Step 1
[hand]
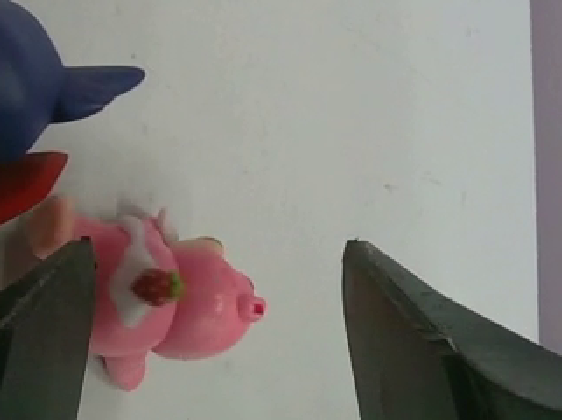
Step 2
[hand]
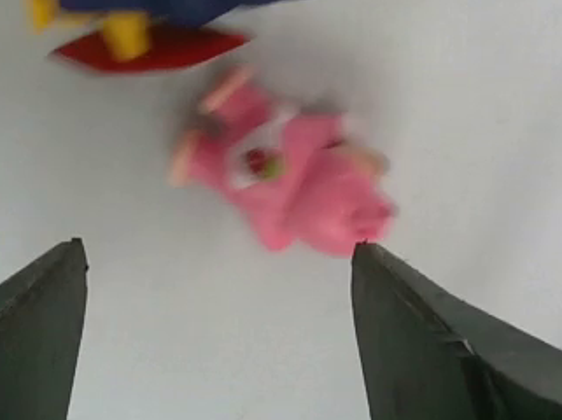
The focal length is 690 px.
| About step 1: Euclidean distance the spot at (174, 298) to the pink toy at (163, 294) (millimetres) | 6 |
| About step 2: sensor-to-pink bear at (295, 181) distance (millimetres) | 191 |
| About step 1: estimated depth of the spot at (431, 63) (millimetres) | 392 |
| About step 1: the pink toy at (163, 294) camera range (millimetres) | 157 |
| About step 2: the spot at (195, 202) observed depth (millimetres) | 213 |
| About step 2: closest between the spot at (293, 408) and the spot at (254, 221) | spot at (254, 221) |
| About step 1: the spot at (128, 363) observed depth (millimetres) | 177 |
